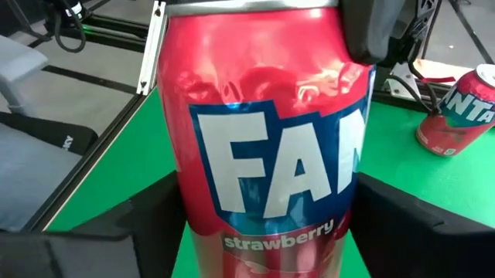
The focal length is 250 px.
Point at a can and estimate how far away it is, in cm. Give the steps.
Location: (451, 128)
Edge pixels: (447, 93), (485, 131)
Span in pixels = sqrt((485 - 447)**2 + (131 - 93)**2) = 54 px
Actual span ~ 6.6 cm
Depth = focal length * actual span / span in pixels = 250 * 6.6 / 54 = 30.6 cm
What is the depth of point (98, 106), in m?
1.529
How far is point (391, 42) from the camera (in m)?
0.351
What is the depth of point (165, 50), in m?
0.060
